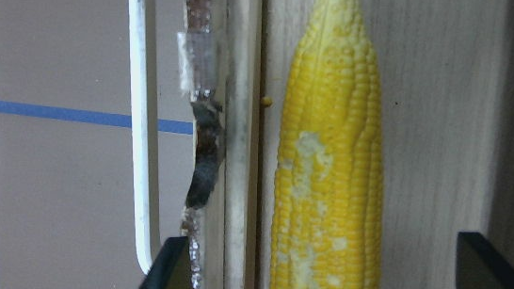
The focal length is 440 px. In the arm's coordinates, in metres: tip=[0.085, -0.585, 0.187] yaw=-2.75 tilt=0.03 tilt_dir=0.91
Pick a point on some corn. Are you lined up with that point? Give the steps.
Corn: at (326, 231)
Going straight down, the gripper lands at: (317, 217)
Error right in the picture ≈ 0.004 m
Error up in the picture ≈ -0.006 m
Picture right, in the arm's axes = (cos(yaw), sin(yaw)) = (cos(-2.75), sin(-2.75)) = (-0.924, -0.382)
Picture up, in the arm's axes = (-sin(yaw), cos(yaw)) = (0.382, -0.924)
Move = error right × picture right + error up × picture up = 0.004 × (-0.924, -0.382) + (-0.006) × (0.382, -0.924) = (-0.006, 0.004) m
Target = tip + move = (0.085, -0.585) + (-0.006, 0.004) = (0.079, -0.581) m
Distance to move = √((-0.006)² + 0.004²) = 0.007 m
Lined up (within 0.02 m)? 0.007 < 0.02, so yes
